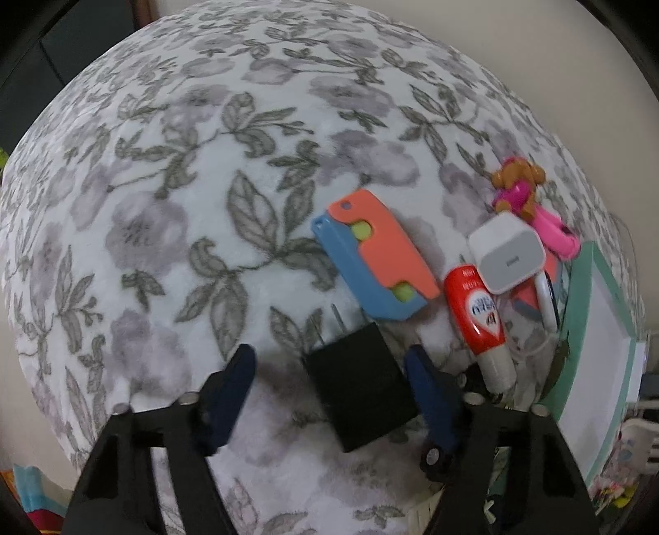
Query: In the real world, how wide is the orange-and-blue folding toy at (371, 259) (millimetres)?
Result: Roughly 39 millimetres.
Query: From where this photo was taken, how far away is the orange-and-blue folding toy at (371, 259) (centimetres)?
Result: Somewhere near 12.0 centimetres.
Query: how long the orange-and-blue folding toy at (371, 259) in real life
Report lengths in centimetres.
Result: That's around 6.8 centimetres.
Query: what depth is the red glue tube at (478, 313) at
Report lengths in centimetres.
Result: That's 12.4 centimetres.
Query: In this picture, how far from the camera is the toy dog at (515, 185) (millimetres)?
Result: It's about 141 millimetres away.
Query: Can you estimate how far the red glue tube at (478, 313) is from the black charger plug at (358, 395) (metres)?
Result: It comes to 0.080 metres.
